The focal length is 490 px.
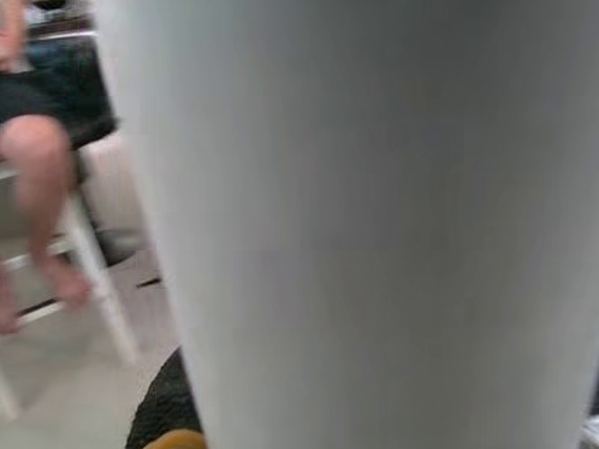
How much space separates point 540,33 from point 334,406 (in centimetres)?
4.1

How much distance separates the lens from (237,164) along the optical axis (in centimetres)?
4.5

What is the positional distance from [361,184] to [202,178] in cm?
1.6

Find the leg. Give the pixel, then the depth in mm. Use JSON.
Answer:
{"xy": [384, 231], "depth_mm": 44}

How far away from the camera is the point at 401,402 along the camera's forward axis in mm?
52

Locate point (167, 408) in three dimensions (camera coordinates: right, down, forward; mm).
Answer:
(-19, 27, 71)

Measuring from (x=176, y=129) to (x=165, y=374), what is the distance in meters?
0.043

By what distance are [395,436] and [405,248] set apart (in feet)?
0.079

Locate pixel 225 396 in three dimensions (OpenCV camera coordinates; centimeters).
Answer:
(-0.9, 2.1, 6.0)

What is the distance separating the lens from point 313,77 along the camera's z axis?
0.041 m

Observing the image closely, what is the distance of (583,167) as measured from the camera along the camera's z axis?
1.75 inches

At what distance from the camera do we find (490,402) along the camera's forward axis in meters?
0.053

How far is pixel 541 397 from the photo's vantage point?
5.6 cm

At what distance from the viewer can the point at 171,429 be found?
7.0 centimetres

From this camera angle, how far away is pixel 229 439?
0.207ft
